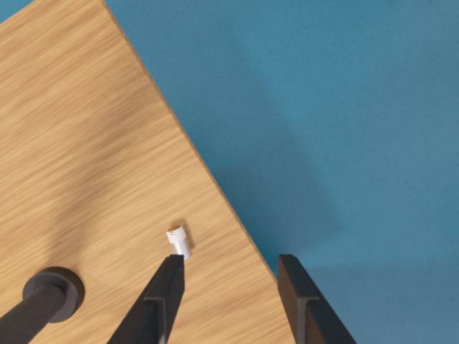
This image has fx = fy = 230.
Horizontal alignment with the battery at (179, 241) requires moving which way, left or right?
left

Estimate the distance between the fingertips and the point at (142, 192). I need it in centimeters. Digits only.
29.4

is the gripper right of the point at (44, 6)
yes

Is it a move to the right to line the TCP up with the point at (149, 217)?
no

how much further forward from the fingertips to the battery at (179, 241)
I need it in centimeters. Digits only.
23.7

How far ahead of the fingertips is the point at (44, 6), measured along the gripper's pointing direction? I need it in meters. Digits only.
0.244

